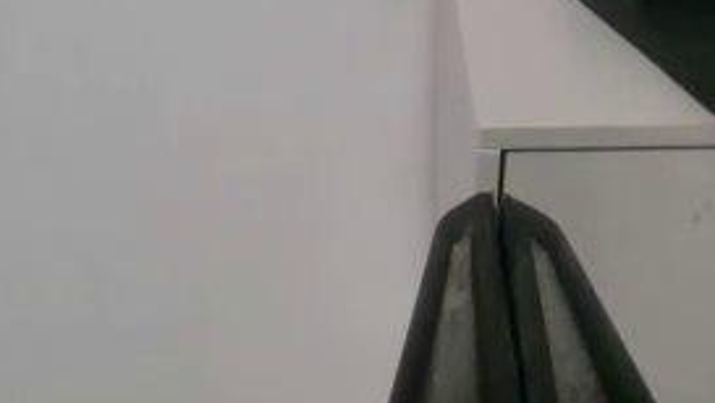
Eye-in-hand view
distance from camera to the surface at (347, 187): 56.8 centimetres
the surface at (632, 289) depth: 30.8 centimetres
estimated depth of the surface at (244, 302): 62.3 centimetres
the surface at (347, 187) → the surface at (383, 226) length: 4.0 centimetres
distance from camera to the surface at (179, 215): 58.3 centimetres
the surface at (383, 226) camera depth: 58.4 centimetres
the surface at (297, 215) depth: 58.1 centimetres
